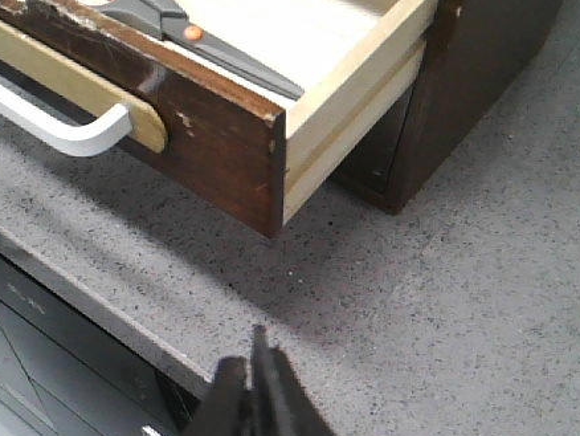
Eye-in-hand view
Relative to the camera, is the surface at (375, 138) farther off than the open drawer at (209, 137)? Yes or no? Yes
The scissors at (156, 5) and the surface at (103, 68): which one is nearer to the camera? surface at (103, 68)
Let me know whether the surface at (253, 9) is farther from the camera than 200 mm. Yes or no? Yes
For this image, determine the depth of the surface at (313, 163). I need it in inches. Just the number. 12
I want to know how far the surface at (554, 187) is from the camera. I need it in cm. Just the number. 49
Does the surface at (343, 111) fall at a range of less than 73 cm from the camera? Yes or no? Yes
